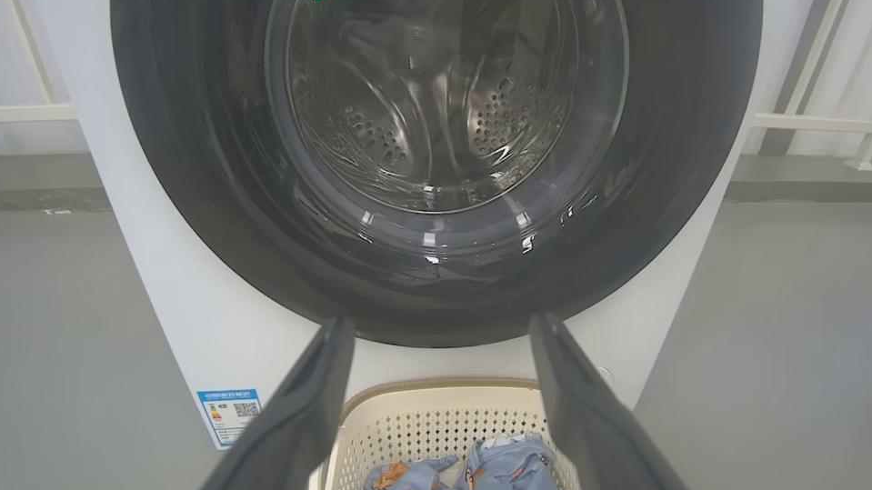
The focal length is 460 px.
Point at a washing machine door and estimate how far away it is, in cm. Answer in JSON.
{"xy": [173, 158], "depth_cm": 34.0}
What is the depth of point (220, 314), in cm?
45.5
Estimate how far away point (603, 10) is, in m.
0.346
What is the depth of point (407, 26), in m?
0.386
